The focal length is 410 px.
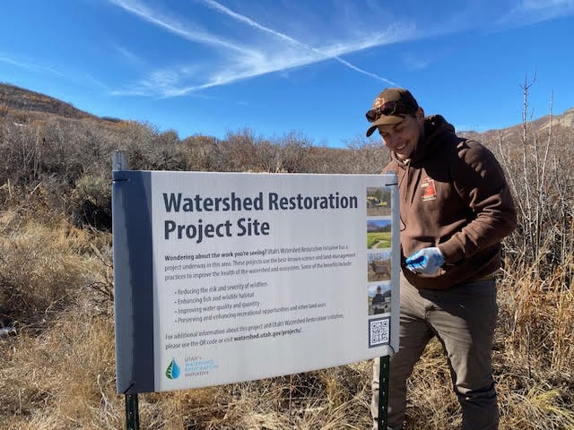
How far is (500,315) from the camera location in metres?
3.32

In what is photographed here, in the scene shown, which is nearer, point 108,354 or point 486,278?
point 486,278

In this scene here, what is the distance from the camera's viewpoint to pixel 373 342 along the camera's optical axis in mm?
1952

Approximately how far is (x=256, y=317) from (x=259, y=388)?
58.1 inches

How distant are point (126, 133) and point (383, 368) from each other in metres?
14.3

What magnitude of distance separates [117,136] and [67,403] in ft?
39.2

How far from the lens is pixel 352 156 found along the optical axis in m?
10.2

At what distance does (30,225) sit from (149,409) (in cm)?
469

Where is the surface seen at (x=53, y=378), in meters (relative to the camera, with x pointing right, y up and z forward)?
(-1.65, -1.15, 2.92)

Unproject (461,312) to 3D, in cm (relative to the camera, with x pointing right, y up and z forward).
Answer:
(87, -48, 206)

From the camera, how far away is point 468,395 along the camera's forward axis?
210cm

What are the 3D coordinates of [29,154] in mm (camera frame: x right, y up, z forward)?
(-5691, 1336, 9133)

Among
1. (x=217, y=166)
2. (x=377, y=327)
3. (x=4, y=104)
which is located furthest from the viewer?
(x=4, y=104)

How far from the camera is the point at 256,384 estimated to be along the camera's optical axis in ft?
9.73

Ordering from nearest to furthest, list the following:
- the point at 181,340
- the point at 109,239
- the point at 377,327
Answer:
the point at 181,340 → the point at 377,327 → the point at 109,239

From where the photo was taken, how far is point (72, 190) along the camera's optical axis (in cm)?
791

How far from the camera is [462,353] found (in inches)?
81.4

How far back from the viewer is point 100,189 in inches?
310

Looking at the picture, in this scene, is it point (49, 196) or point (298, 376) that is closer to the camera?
point (298, 376)

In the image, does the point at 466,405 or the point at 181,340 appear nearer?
the point at 181,340

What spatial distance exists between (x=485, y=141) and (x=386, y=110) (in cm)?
549

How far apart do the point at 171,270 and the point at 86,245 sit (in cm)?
513

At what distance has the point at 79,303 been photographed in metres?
3.86
